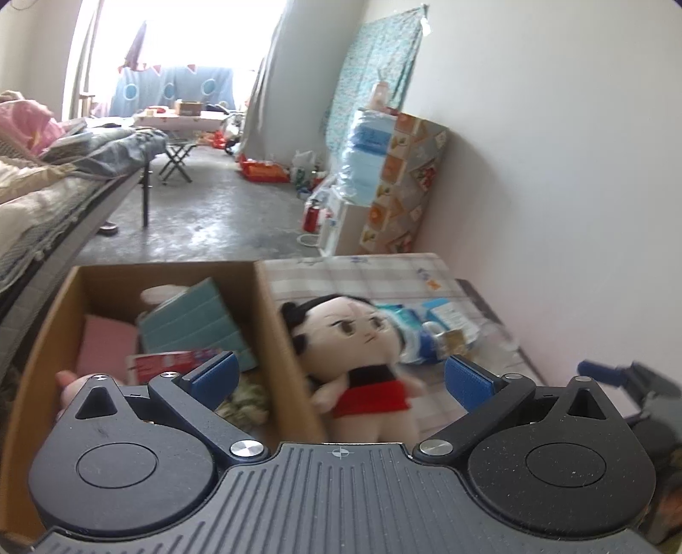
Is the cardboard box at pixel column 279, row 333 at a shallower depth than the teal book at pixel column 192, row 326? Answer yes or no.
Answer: Yes
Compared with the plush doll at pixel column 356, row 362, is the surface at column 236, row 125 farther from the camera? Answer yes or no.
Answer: Yes
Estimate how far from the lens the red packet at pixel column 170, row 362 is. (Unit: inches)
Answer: 13.4 in
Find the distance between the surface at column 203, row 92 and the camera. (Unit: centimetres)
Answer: 301.2 cm
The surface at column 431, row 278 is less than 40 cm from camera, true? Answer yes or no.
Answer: No
